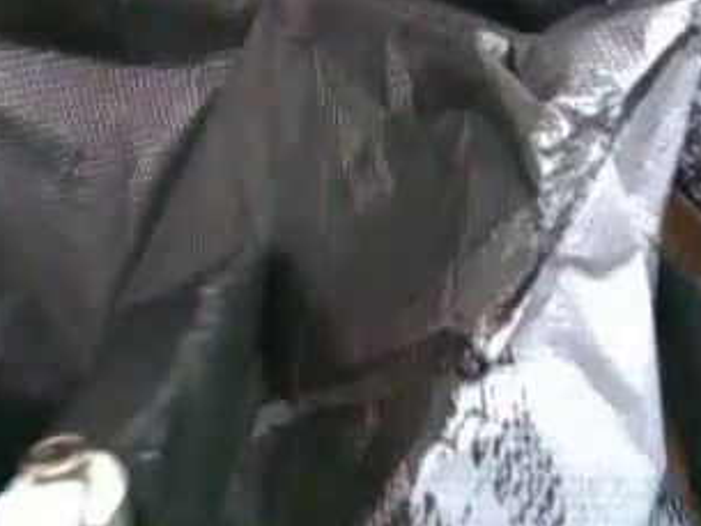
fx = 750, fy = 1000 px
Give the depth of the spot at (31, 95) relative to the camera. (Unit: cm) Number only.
12.7
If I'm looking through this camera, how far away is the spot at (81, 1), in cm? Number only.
12.8
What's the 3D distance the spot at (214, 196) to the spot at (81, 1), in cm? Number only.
3.6
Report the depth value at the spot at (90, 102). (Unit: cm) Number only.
12.8
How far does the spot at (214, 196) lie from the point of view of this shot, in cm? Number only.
11.8
